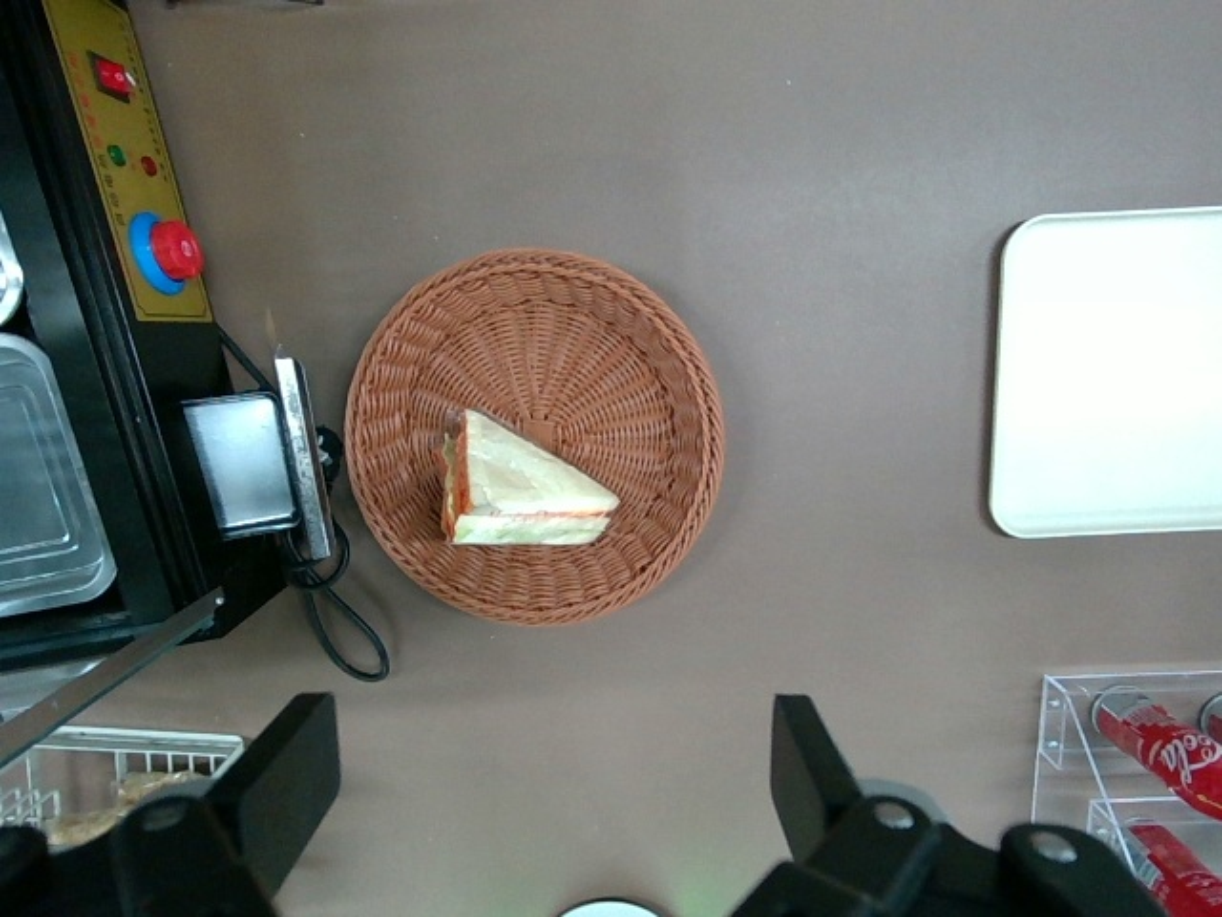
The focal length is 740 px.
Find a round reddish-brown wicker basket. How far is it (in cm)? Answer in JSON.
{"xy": [611, 344], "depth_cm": 59.1}
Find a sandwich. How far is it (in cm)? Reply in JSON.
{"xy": [520, 488], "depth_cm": 53.3}
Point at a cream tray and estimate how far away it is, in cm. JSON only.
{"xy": [1117, 373], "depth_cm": 60.7}
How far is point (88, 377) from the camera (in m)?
0.475
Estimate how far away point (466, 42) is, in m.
0.565
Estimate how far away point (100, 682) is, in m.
0.400
